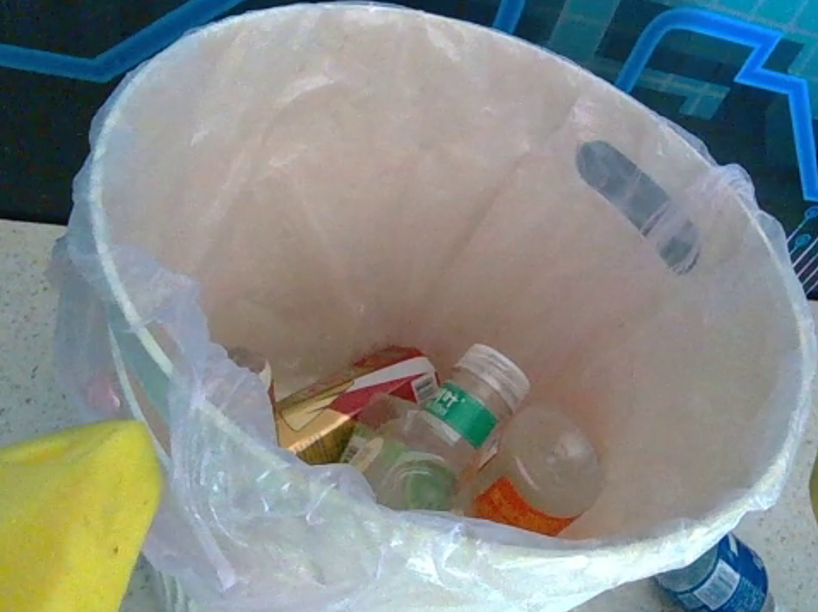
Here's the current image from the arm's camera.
> Which direction, left or right, aligns the end effector with the blue-capped bottle near 723,587?
That's right.
> By how much, and which way, is the bin near 315,185 off to the side of the gripper? (Unit: inches)
That's 3.7 inches left.
> How far is the green label near 464,412 displaced sideways from the gripper fingers? (Unit: inches)
0.4 inches left or so.
> How far should the fingers shift up or down, in the wrist frame, to be in line with the blue-capped bottle near 723,587? (Unit: inches)
Looks like 13.4 inches down.
> How far is the green label near 464,412 from where the picture was taken? (Unit: inches)
About 13.2 inches from the camera.
